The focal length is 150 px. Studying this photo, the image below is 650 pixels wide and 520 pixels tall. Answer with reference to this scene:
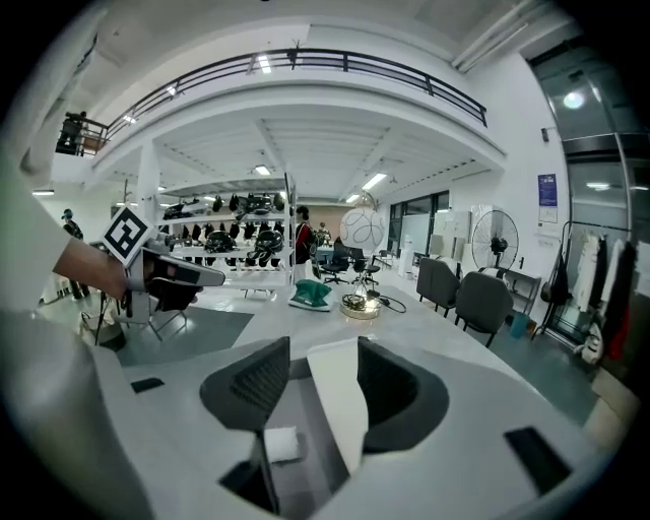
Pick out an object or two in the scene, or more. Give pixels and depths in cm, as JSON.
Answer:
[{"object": "lid", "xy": [338, 400], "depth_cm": 16.0}]

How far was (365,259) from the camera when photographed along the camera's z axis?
3.588 meters

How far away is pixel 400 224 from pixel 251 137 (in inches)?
193.07

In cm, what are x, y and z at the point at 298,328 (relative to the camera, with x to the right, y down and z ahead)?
(-7.4, 18.9, 42.8)

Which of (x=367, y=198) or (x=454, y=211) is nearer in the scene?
(x=367, y=198)

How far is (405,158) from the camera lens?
252.2 centimetres

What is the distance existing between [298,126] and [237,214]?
1671 millimetres

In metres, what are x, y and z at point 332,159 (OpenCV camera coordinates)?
(0.195, -2.233, 2.924)

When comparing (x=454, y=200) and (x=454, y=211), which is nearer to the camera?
(x=454, y=211)

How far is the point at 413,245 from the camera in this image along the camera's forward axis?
4.387 metres

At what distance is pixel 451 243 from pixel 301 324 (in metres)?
3.139

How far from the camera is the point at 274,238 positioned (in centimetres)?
168.3

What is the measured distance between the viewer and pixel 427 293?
50.59 inches

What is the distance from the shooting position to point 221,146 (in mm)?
2112

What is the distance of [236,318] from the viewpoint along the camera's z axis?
1.552 metres

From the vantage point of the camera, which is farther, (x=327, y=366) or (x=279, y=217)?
(x=279, y=217)

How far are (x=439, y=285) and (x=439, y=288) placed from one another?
0.029 metres

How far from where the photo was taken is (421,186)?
139.28 inches
